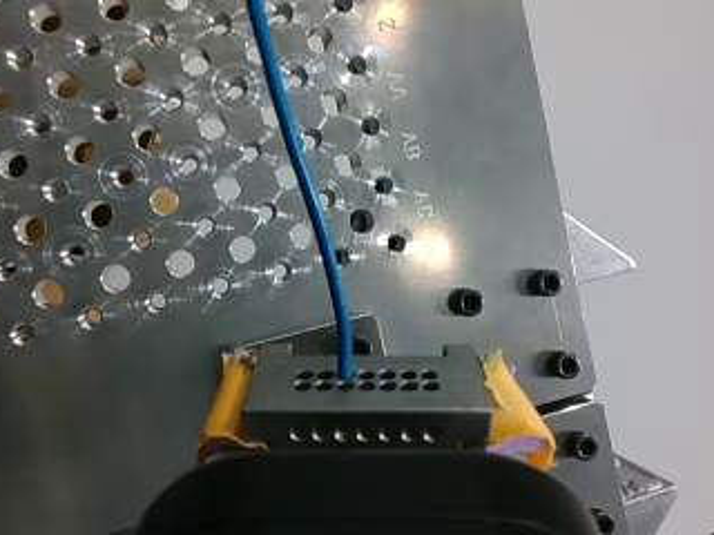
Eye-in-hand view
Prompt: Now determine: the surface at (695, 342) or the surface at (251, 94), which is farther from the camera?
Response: surface at (695, 342)

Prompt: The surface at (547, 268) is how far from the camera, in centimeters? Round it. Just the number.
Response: 24

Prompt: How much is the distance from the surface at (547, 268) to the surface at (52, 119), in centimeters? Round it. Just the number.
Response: 17

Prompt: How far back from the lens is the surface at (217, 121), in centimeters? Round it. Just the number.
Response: 21

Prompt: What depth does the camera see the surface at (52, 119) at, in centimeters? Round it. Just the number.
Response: 20

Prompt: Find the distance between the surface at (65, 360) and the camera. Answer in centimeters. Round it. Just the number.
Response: 21

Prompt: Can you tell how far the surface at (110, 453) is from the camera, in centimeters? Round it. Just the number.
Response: 21

